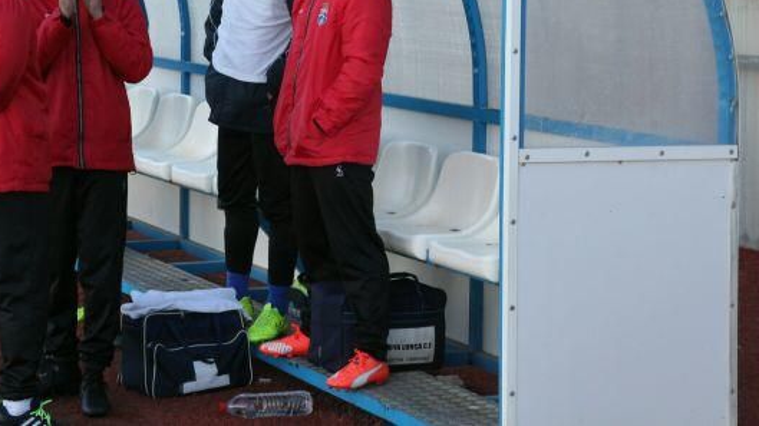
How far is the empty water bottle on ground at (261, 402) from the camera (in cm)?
540.2
